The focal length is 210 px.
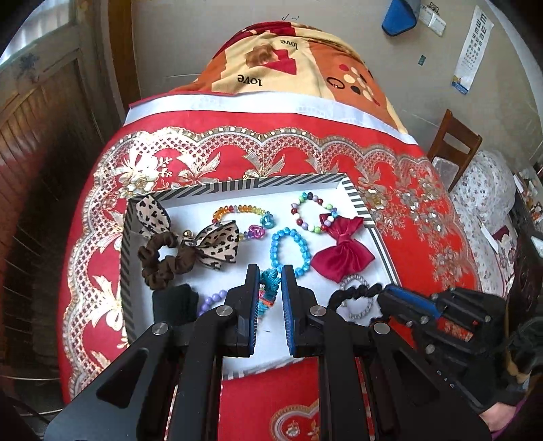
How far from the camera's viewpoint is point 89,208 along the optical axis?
0.244 m

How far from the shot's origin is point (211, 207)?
0.924 ft

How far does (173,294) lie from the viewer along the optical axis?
0.193m

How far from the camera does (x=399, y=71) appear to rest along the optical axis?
52.5 centimetres

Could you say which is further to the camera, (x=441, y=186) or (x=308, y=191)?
(x=441, y=186)

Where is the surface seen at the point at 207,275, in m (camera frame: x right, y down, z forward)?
(-0.072, 0.063, 0.234)

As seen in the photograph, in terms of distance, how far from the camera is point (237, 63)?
0.367 meters

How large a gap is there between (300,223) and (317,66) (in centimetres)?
43.6

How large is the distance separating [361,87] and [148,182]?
0.540 meters

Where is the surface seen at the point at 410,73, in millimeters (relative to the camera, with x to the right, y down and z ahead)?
(561, -591, 521)

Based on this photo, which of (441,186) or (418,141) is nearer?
(441,186)

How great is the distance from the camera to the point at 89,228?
0.754 feet

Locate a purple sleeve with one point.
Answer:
(509, 431)

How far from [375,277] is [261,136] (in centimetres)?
28.9

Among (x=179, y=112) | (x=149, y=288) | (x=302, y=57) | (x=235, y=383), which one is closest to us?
(x=235, y=383)

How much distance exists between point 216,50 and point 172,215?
0.557m

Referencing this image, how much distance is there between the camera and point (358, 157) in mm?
383

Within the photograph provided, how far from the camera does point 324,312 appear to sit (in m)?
0.078
